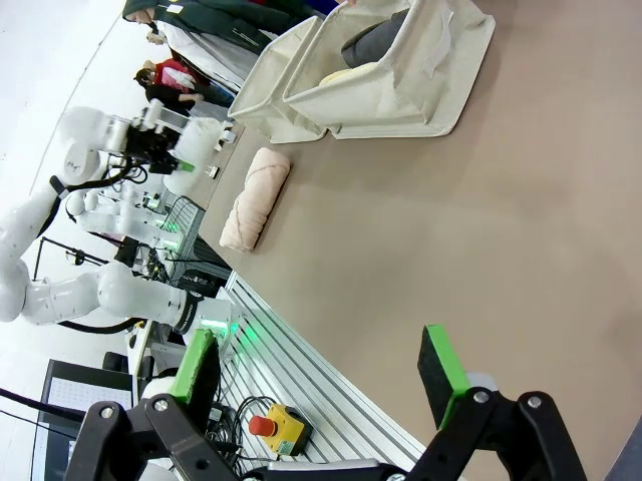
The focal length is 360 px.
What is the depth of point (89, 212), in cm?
171.9
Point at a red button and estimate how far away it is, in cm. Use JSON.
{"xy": [262, 426], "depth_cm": 59.7}
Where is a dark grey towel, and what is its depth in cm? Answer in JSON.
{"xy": [366, 47], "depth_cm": 48.6}
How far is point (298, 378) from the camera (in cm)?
71.7
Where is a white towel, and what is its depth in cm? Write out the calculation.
Location: (268, 170)
Edge pixels: (233, 249), (277, 152)
Span in pixels = √((277 − 233)² + (249 − 152)²) = 107 px
Actual span ≈ 21.4 cm
Depth = focal length × actual span / span in pixels = 360 × 21.4 / 107 = 72.0 cm
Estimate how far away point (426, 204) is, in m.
0.40
